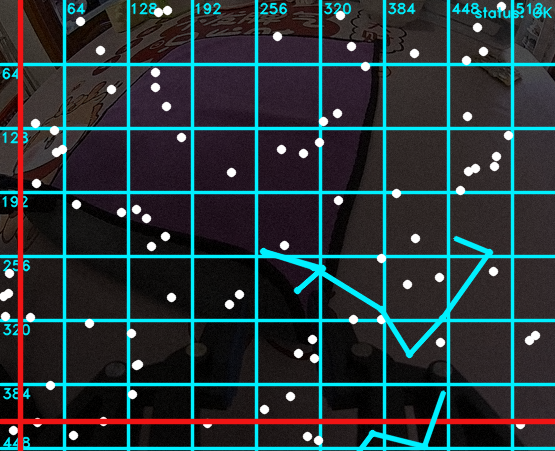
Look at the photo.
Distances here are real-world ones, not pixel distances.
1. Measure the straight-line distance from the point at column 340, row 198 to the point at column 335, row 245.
3.4cm
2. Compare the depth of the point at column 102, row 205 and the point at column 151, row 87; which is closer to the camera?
The point at column 102, row 205
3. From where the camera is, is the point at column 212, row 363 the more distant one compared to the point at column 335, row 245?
No
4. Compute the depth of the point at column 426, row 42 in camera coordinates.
29.3cm
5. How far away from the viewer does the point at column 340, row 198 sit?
17.3cm
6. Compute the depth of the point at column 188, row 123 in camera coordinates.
22.3cm
